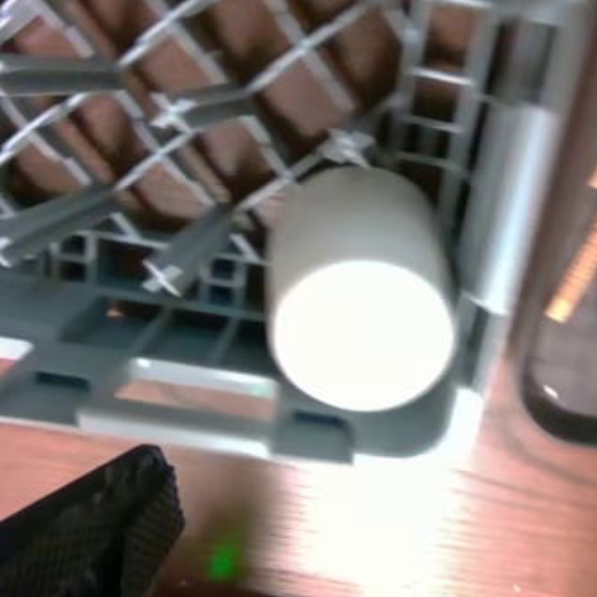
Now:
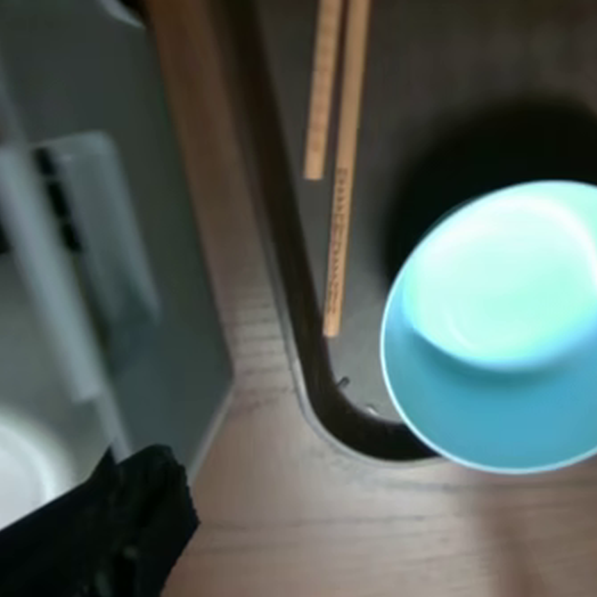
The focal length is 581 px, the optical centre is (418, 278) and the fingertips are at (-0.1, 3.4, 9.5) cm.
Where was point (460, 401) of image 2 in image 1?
out of view
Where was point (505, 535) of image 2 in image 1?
out of view
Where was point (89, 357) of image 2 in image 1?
[509, 277]
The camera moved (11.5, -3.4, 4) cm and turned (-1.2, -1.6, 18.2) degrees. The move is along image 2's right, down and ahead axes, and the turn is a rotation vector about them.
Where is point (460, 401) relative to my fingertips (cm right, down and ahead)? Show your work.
Match in image 1: out of view, so can't triangulate
Estimated depth ~ 25.5 cm
Right of the camera = (x - centre x) * depth / focal length = (460 - 418) * 25.5 / 581 = 1.8 cm
Down from the camera = (y - centre y) * depth / focal length = (401 - 278) * 25.5 / 581 = 5.4 cm
Offset = (right, down, depth) - fingertips = (1.8, 5.4, 25.5) - (-0.1, 3.4, 9.5) = (1.9, 2.0, 16.0) cm
Between the fingers? no
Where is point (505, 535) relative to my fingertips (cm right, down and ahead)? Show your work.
Match in image 1: out of view, so can't triangulate
Estimated depth ~ 31.1 cm
Right of the camera = (x - centre x) * depth / focal length = (505 - 418) * 31.1 / 581 = 4.7 cm
Down from the camera = (y - centre y) * depth / focal length = (535 - 278) * 31.1 / 581 = 13.8 cm
Offset = (right, down, depth) - fingertips = (4.7, 13.8, 31.1) - (-0.1, 3.4, 9.5) = (4.8, 10.4, 21.6) cm
Between the fingers? no
